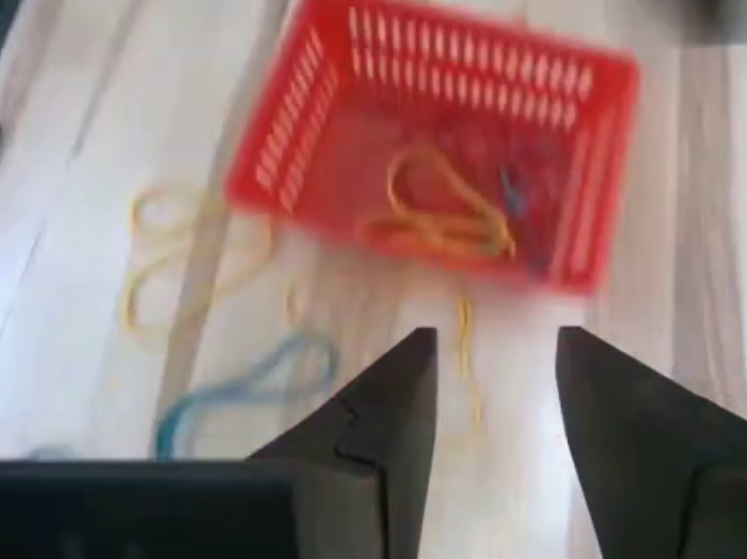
<question>Please work out how wide the red basket located at 399,76 is. Answer in cm. Roughly is fine. Spell it out.</question>
<answer>Sixteen centimetres.</answer>
